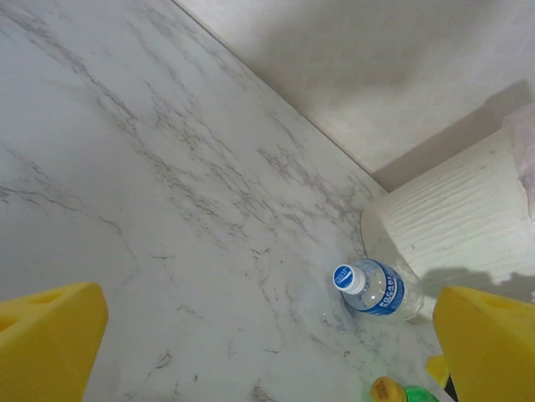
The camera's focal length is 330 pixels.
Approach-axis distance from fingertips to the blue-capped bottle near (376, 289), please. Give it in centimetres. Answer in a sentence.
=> Moving straight along its axis, the tool tip reaches the level of the blue-capped bottle near (376, 289) after 20.7 centimetres.
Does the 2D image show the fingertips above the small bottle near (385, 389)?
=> Yes.
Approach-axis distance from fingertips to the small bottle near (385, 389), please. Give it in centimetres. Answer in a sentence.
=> Moving straight along its axis, the tool tip reaches the level of the small bottle near (385, 389) after 13.3 centimetres.
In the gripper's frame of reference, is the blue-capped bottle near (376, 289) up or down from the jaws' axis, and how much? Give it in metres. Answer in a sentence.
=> The TCP, moving up or down in the gripper's own frame to center on the blue-capped bottle near (376, 289), needs to go 0.199 metres down.
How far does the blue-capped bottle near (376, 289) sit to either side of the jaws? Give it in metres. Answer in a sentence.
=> The arm's lateral step to align the jaws with the blue-capped bottle near (376, 289) is 0.121 metres to the right.
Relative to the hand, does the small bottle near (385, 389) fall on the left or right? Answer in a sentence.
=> The small bottle near (385, 389) lies to the gripper's right.
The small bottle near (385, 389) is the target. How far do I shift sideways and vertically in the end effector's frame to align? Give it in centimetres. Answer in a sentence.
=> The in-plane displacement from the gripper axis to the small bottle near (385, 389) amounts to 12.3 centimetres to the right and 27.0 centimetres down.
